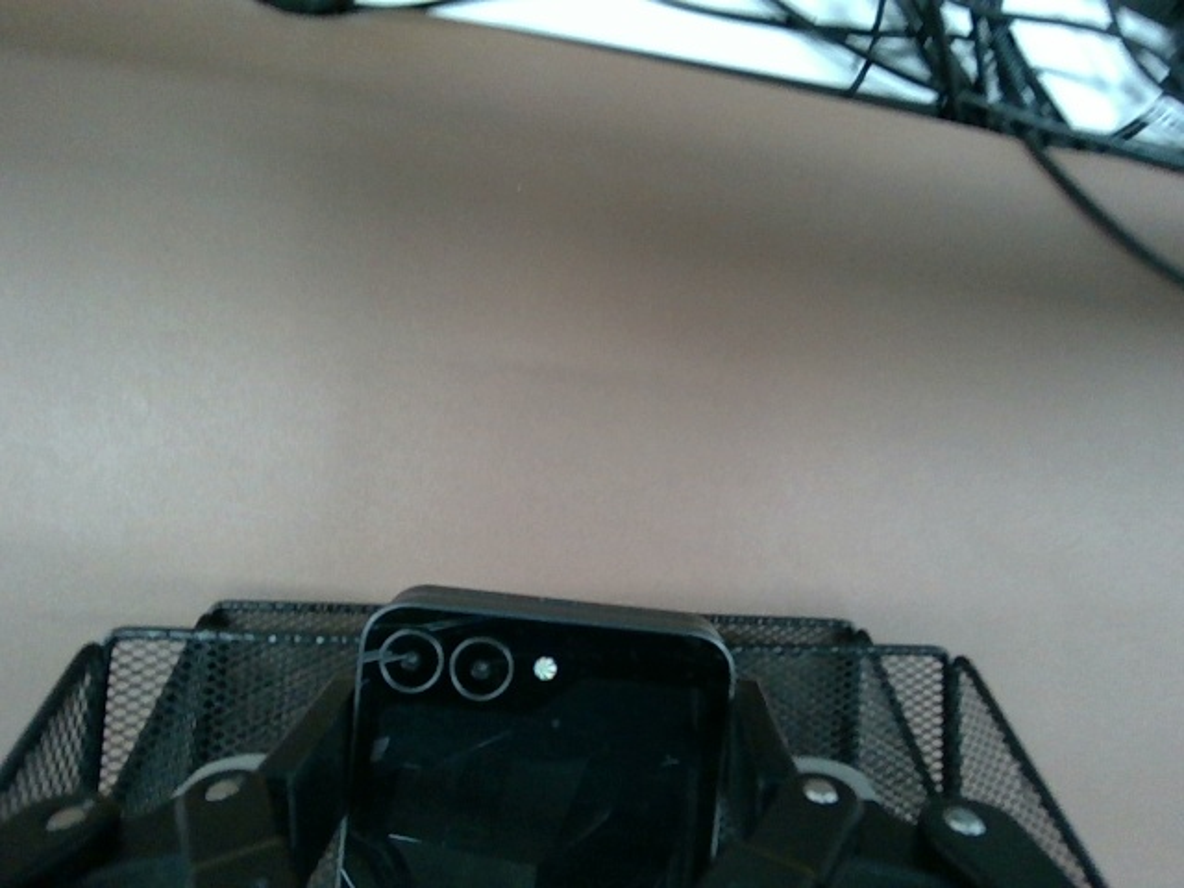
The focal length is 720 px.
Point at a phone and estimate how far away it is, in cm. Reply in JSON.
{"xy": [541, 735], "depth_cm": 13.4}
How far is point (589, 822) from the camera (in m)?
0.14
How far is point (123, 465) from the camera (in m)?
0.25
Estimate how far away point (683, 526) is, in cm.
28.0
